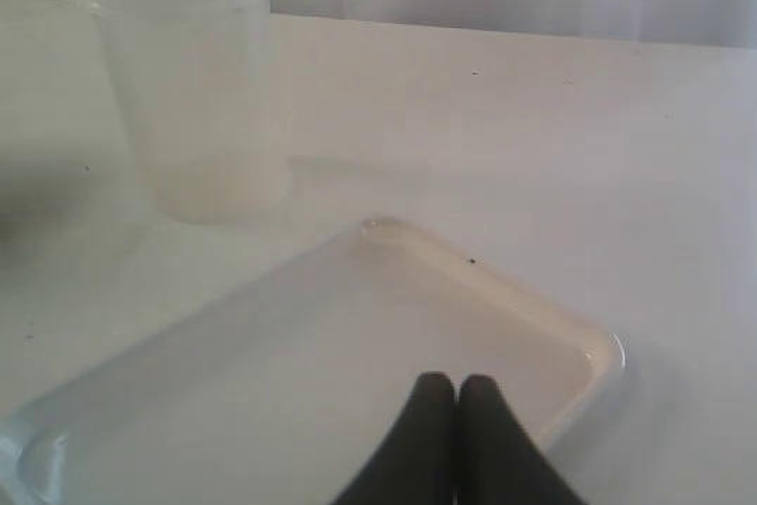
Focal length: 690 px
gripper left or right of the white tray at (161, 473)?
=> right
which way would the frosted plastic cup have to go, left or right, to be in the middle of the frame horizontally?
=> right
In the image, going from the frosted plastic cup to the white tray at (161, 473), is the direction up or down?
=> down
